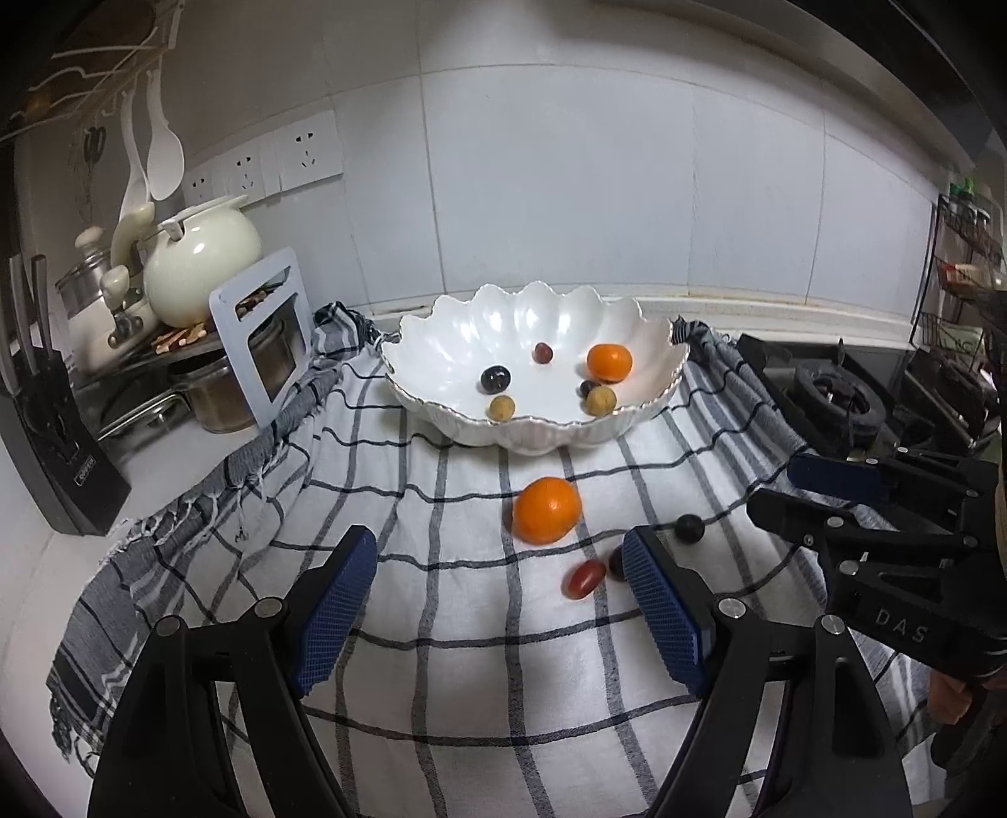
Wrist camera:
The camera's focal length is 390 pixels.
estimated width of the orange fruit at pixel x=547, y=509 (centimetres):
4.7
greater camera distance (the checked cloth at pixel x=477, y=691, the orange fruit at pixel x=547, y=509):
orange fruit
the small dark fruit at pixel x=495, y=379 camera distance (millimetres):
366
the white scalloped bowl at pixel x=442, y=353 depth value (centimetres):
40.8
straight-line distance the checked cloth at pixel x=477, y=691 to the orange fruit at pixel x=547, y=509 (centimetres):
11.6
